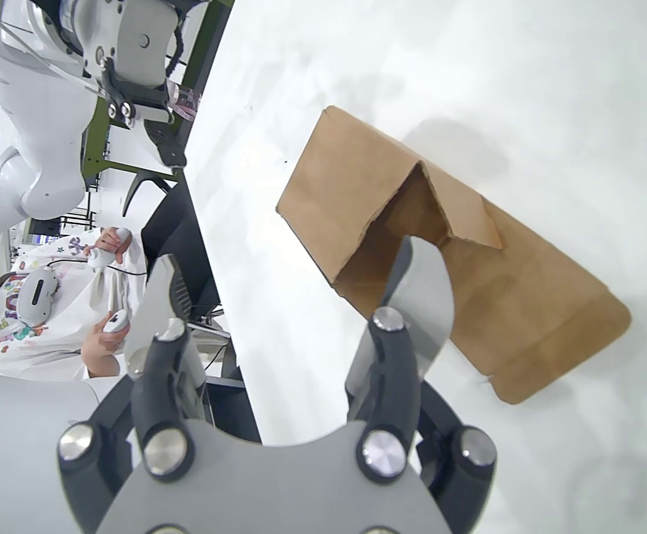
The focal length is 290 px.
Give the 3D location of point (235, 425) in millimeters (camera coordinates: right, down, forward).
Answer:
(-185, 331, 599)

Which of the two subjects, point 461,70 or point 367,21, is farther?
point 367,21

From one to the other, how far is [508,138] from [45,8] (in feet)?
1.079

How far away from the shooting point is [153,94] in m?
0.184

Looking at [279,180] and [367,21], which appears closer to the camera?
[367,21]

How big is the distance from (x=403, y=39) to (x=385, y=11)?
1.54 inches

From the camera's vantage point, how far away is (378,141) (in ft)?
0.491

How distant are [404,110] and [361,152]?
103mm

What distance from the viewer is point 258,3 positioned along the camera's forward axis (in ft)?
1.250

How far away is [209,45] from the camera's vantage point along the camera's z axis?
916mm

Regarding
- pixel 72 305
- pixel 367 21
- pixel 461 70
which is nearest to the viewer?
pixel 461 70

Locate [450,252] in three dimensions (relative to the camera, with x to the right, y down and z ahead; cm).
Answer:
(8.0, -1.0, 19.1)

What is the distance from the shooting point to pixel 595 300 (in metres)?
0.147

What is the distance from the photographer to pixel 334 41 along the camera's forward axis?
27.7 centimetres

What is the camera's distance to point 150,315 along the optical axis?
0.088 meters

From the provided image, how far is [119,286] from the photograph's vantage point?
77.4cm

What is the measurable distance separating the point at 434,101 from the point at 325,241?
138 mm

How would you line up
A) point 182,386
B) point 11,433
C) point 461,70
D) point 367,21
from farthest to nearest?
point 11,433
point 367,21
point 461,70
point 182,386

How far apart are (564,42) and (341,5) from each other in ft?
0.711

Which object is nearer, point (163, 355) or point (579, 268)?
point (163, 355)

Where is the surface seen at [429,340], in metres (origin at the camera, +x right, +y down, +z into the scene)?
(0.030, 0.020, 0.086)

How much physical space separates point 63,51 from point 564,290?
0.381 metres

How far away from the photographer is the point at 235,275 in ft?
1.423
